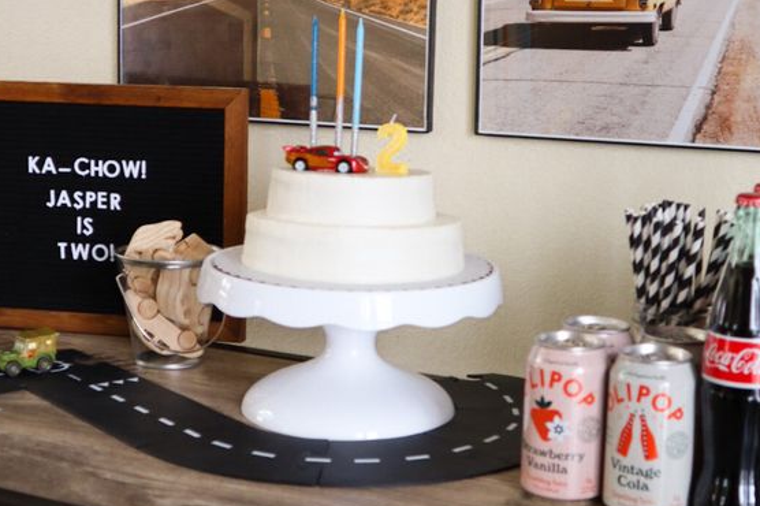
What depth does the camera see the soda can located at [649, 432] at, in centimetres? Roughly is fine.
139 cm.
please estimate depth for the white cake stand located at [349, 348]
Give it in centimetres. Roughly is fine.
161 cm.
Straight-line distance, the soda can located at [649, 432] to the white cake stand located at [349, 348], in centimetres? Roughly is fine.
32 cm.
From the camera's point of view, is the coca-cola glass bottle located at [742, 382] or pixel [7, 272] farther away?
Pixel [7, 272].
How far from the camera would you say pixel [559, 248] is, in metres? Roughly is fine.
1.88 m.
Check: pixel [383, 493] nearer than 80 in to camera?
Yes.
